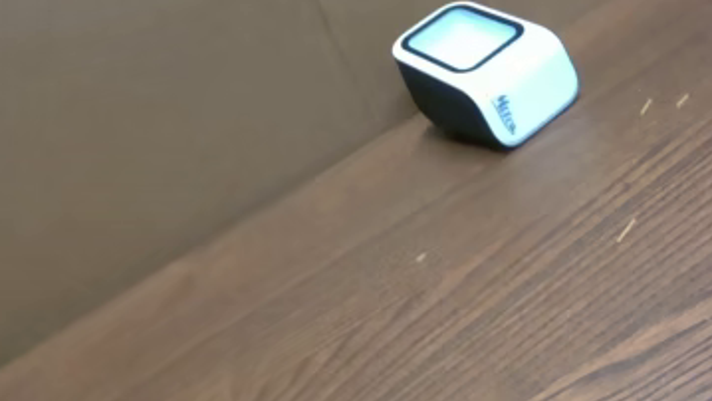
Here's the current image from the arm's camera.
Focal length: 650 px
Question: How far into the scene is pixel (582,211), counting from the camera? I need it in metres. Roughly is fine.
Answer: 0.40 metres

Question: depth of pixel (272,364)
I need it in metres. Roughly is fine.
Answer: 0.42 metres

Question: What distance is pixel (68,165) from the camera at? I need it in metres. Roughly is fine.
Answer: 0.58 metres

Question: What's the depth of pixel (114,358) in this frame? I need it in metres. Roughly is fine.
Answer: 0.52 metres

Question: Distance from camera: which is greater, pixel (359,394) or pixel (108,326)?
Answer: Pixel (108,326)

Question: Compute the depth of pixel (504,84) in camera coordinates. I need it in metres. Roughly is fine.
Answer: 0.49 metres

